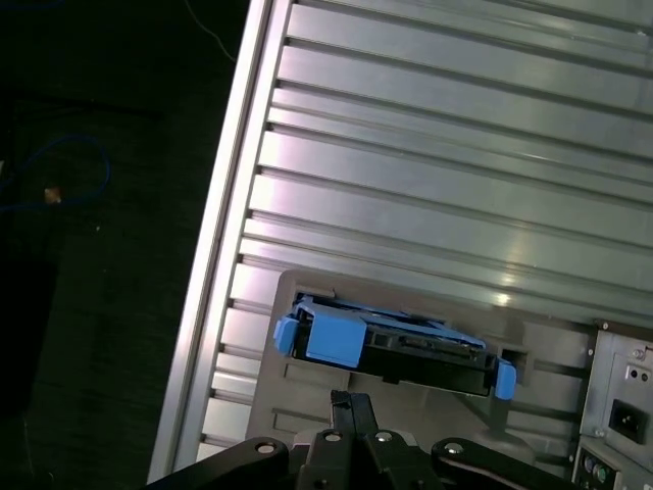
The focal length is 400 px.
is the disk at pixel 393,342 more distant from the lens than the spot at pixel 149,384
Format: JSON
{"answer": false}
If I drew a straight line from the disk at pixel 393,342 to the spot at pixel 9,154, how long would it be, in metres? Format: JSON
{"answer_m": 1.406}
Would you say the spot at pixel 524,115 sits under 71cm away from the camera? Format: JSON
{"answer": true}
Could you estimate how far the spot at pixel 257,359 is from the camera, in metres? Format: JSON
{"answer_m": 0.351}
